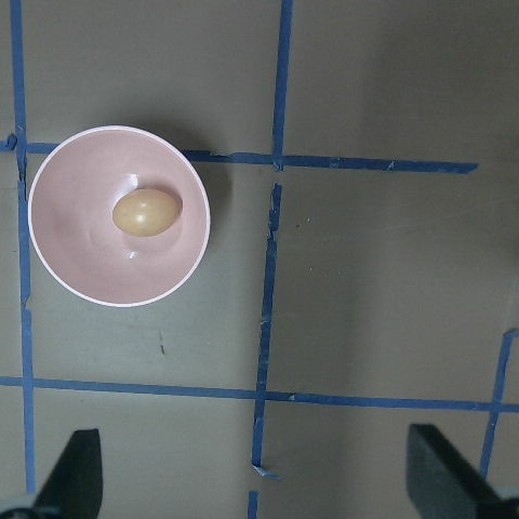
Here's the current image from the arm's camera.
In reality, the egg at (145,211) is 5.9 centimeters wide.
